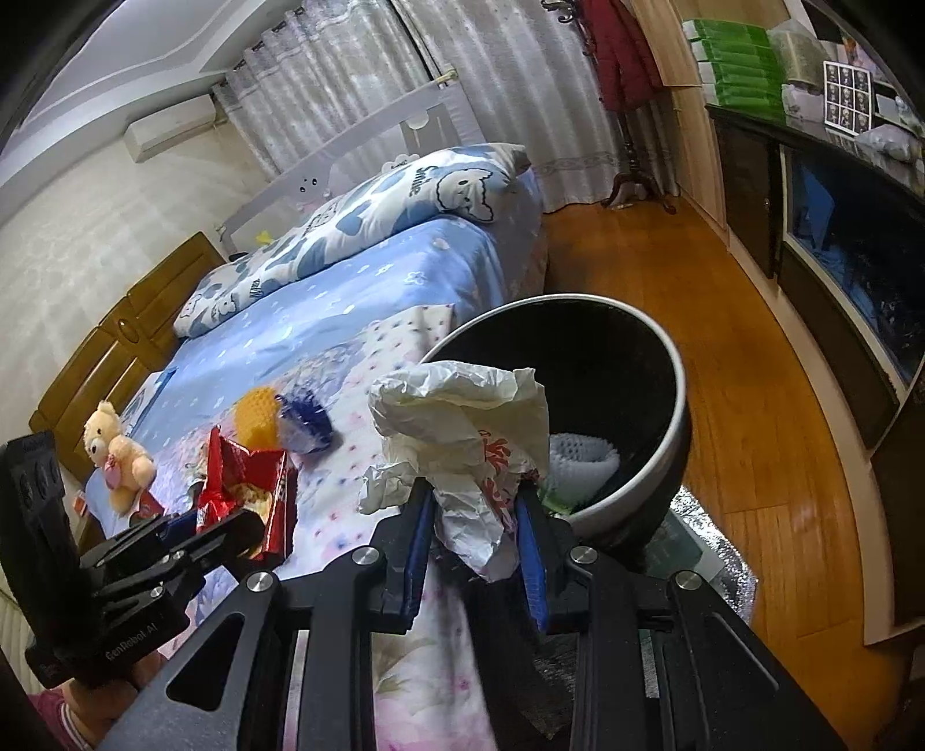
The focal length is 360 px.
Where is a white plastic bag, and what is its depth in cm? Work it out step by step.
Location: (470, 428)
Opposite edges: (447, 546), (465, 363)
Apparent size = √((465 − 447)² + (546 − 363)²) = 184 px
Physical size ≈ 5.9 cm
Depth = focal length × physical size / apparent size = 360 × 5.9 / 184 = 11.5 cm
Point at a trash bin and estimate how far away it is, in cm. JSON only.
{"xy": [608, 368], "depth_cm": 28.4}
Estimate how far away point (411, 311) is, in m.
0.424
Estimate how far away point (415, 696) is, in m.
0.141
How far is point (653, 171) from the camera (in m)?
1.562
